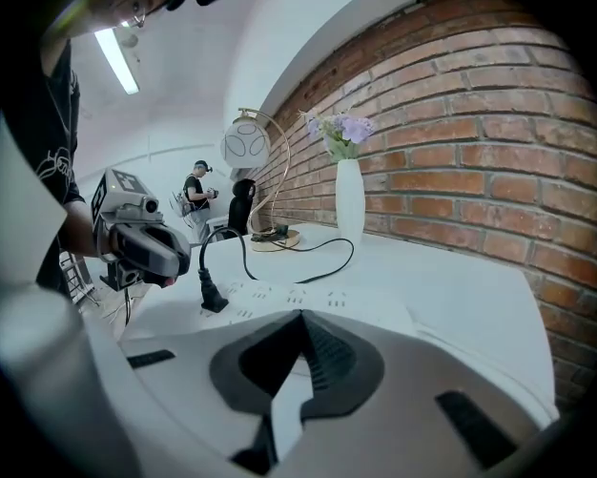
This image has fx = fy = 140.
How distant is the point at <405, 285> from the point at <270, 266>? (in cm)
25.2 cm.

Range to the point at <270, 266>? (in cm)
30.1 cm.

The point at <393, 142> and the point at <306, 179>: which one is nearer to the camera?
The point at <393, 142>.

